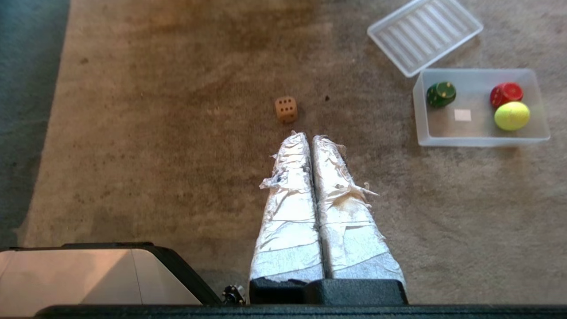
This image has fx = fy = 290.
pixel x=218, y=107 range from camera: 0.765 m.
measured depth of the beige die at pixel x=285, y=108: 0.704 m.
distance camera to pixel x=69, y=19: 0.863 m.
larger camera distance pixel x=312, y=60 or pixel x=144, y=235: Pixel x=312, y=60.
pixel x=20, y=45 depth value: 0.844 m.
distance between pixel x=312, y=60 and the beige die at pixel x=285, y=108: 0.188 m.
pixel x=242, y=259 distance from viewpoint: 0.664 m.
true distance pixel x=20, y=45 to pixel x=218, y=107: 0.646 m.
